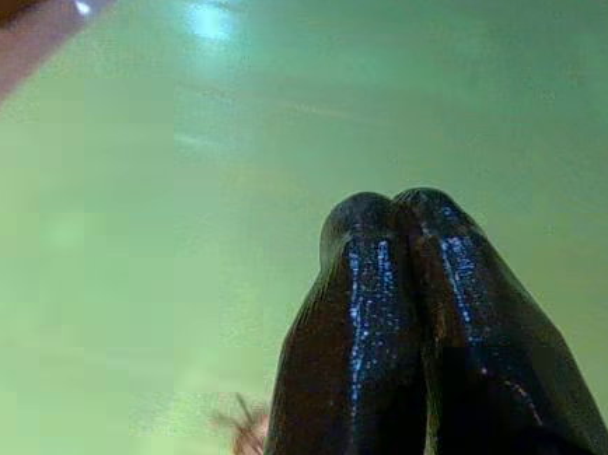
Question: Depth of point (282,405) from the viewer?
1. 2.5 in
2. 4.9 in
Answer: 1

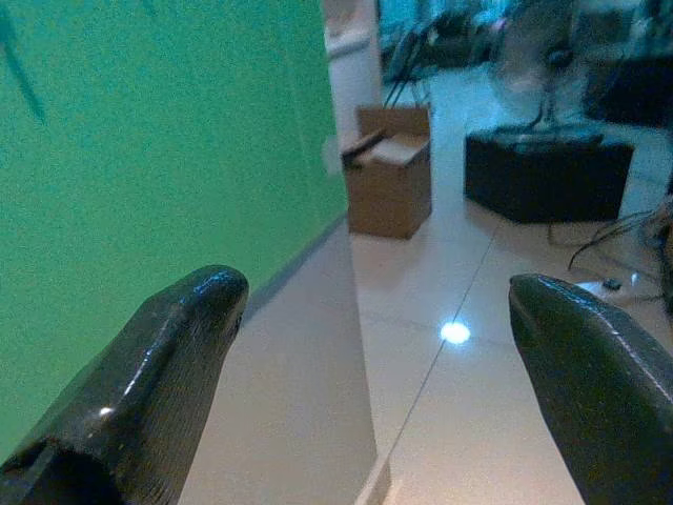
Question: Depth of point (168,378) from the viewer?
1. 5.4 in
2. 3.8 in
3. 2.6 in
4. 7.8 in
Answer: 3

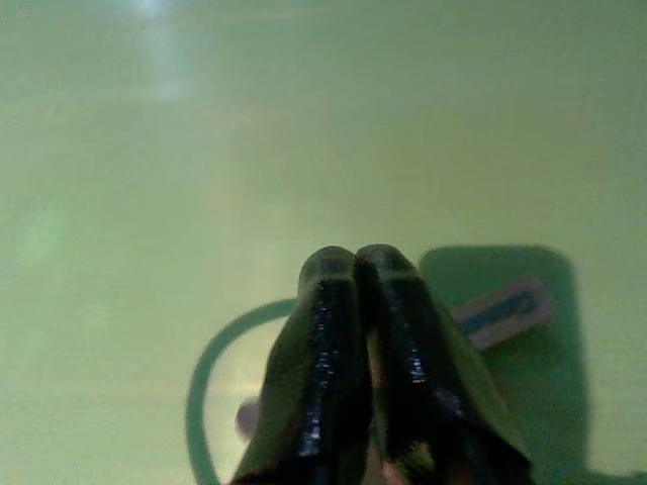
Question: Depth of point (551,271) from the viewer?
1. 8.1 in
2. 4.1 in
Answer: 2

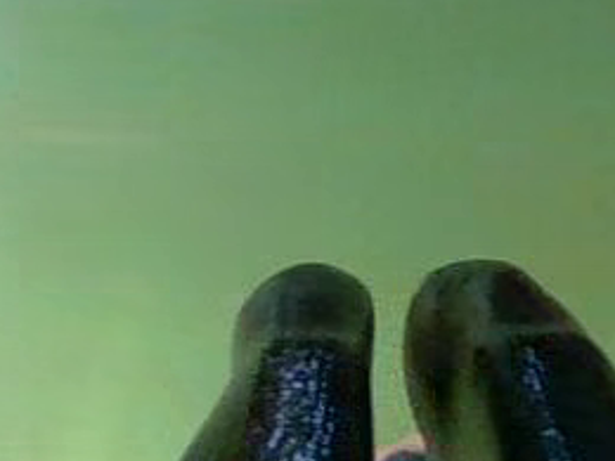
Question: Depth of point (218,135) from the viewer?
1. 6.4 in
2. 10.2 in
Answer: 2

